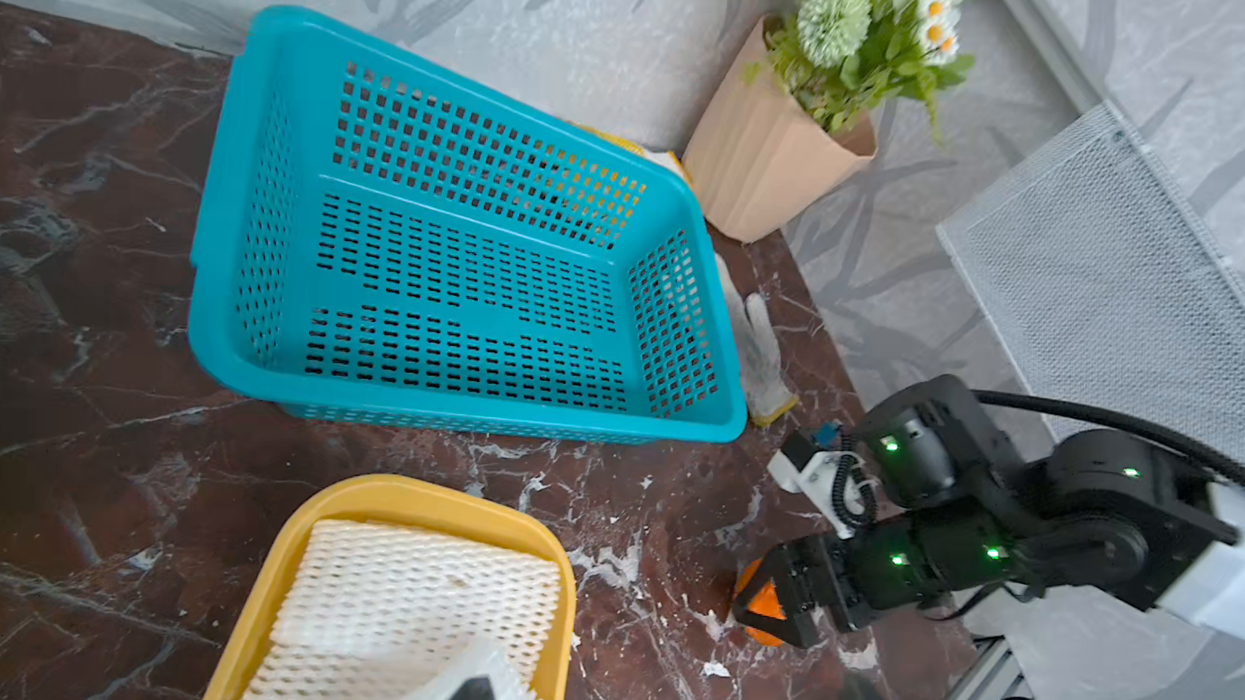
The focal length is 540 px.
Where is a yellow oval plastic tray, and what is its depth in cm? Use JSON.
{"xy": [392, 499], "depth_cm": 30.7}
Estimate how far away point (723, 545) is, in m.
0.511
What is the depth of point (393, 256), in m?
0.433
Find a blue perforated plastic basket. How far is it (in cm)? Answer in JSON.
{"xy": [457, 269], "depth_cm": 46.5}
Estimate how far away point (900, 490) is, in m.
0.347
